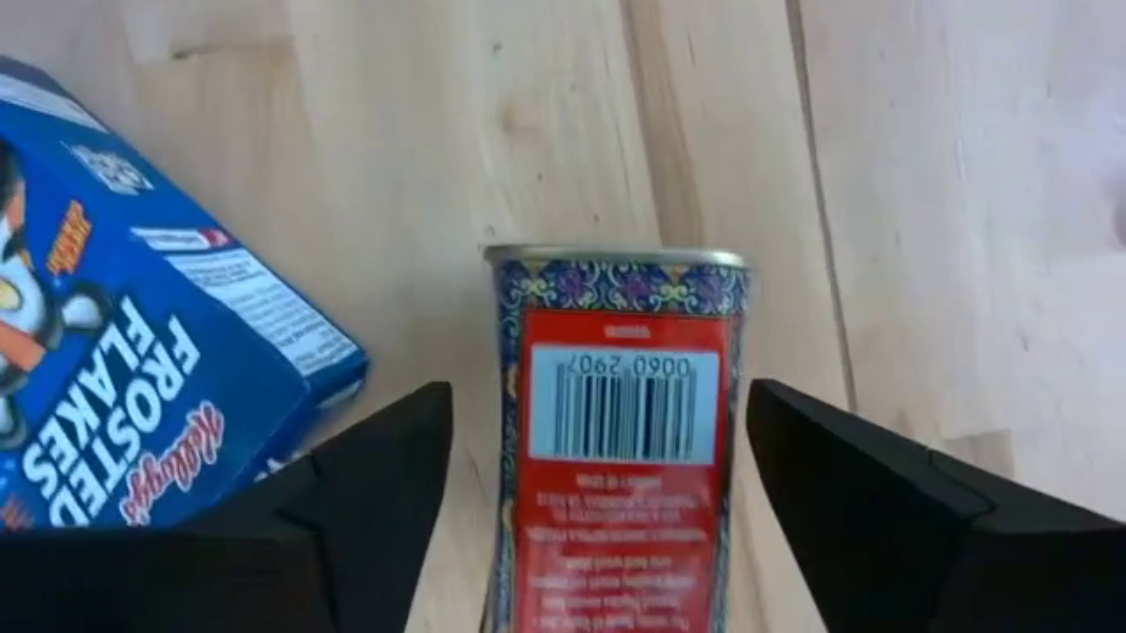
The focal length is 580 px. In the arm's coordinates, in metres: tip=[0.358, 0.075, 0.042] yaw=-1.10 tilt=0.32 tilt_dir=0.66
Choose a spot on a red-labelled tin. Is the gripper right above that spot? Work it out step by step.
Red-labelled tin: at (614, 422)
Going straight down, the gripper lands at: (614, 409)
Offset right in the image: about 0.000 m
Offset up in the image: about 0.001 m
Image right, in the arm's axes = (cos(yaw), sin(yaw)) = (cos(-1.10), sin(-1.10)) = (0.454, -0.891)
Image up, in the arm's axes = (-sin(yaw), cos(yaw)) = (0.891, 0.454)
Move = offset right * image right + offset up * image up = 0.000 * (0.454, -0.891) + 0.001 * (0.891, 0.454) = (0.001, 0.000) m
Target = tip + move = (0.358, 0.075) + (0.001, 0.000) = (0.359, 0.075) m
Distance to move = sqrt(0.001^2 + 0.000^2) = 0.001 m
Lined up (within 0.02 m)? 0.001 < 0.02, so yes
